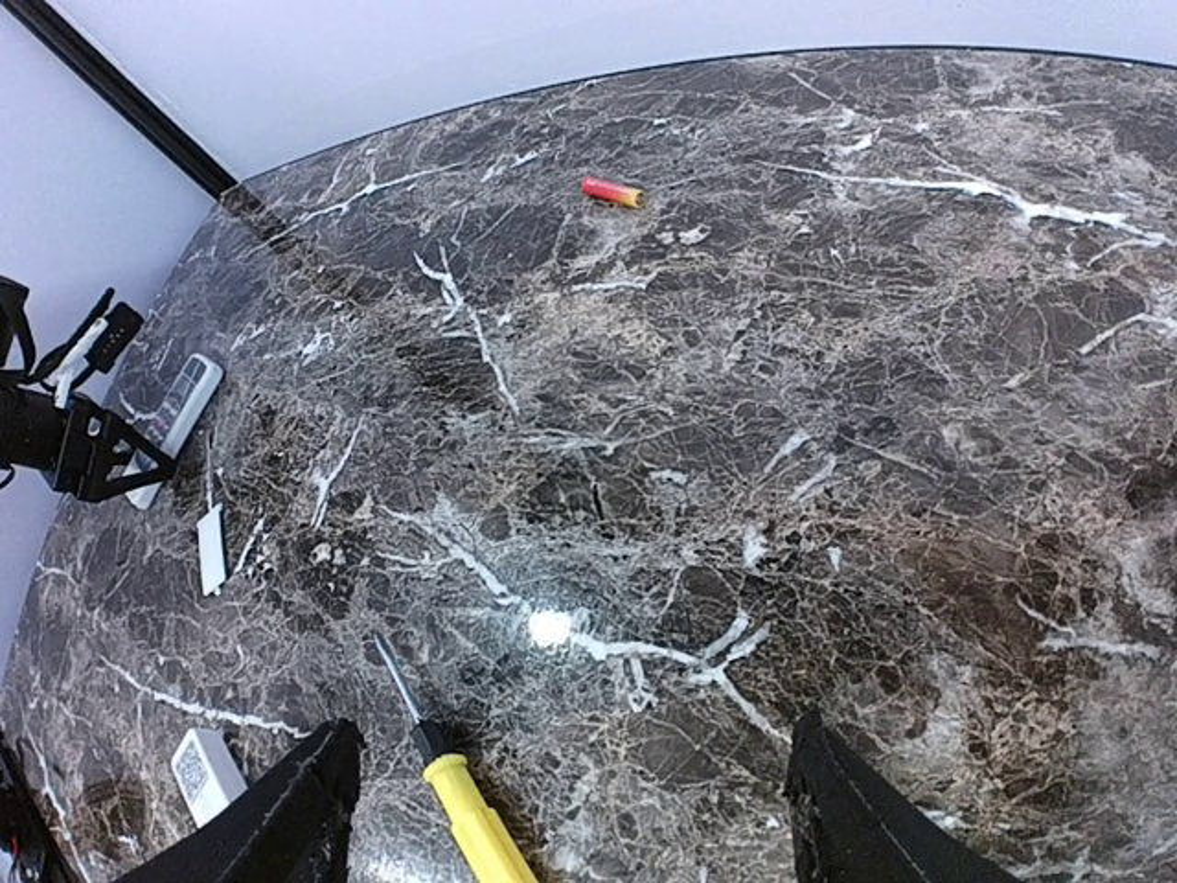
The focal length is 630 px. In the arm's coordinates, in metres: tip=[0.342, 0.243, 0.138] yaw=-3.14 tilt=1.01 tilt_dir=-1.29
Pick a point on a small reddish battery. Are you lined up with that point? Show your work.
Small reddish battery: at (631, 197)
Going straight down, the gripper lands at: (724, 756)
Gap right in the picture ≈ -0.018 m
Gap up in the picture ≈ 0.275 m
Picture right, in the arm's axes = (cos(yaw), sin(yaw)) = (cos(-3.14), sin(-3.14)) = (-1.000, -0.002)
Picture up, in the arm's axes = (-sin(yaw), cos(yaw)) = (0.002, -1.000)
Move = gap right × picture right + gap up × picture up = -0.018 × (-1.000, -0.002) + 0.275 × (0.002, -1.000) = (0.019, -0.275) m
New position = tip + move = (0.342, 0.243) + (0.019, -0.275) = (0.361, -0.032) m
Length of the move = √(0.019² + (-0.275)²) = 0.276 m
Lined up (within 0.02 m)? 0.276 ≥ 0.02, so no
